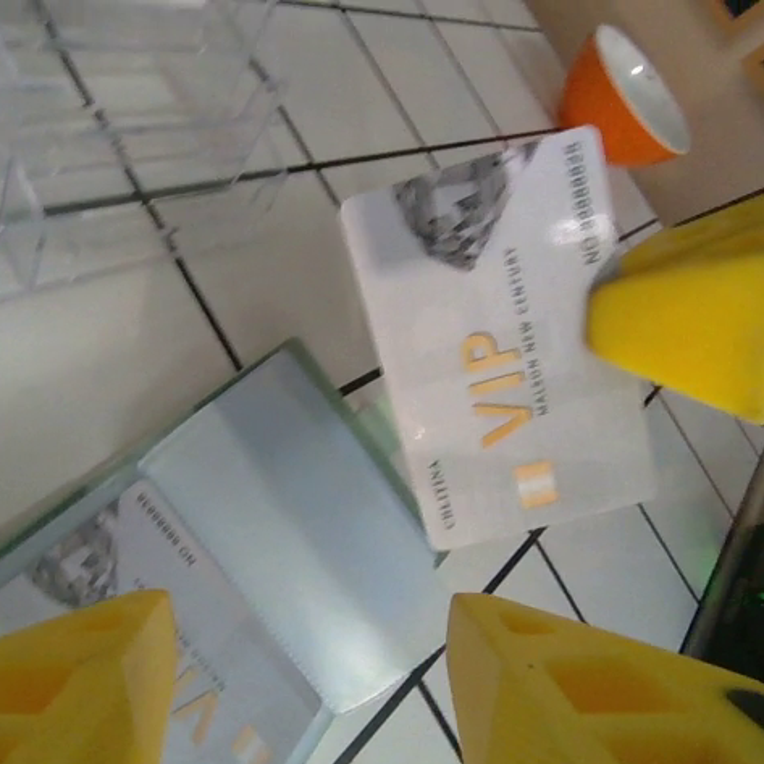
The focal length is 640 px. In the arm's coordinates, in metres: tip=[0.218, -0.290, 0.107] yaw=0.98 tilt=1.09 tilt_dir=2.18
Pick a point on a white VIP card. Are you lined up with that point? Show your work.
White VIP card: at (480, 257)
Spot straight below the gripper: (87, 673)
Offset right in the picture ≈ 0.033 m
Offset up in the picture ≈ 0.074 m
Picture right, in the arm's axes = (cos(yaw), sin(yaw)) = (cos(0.98), sin(0.98)) = (0.557, 0.830)
Picture up, in the arm's axes = (-sin(yaw), cos(yaw)) = (-0.830, 0.557)
Move = offset right × picture right + offset up × picture up = 0.033 × (0.557, 0.830) + 0.074 × (-0.830, 0.557) = (-0.043, 0.069) m
Goal = tip + move = (0.218, -0.290) + (-0.043, 0.069) = (0.175, -0.221) m
Distance to move = √((-0.043)² + 0.069²) = 0.081 m
Lined up (within 0.02 m)? 0.081 ≥ 0.02, so no
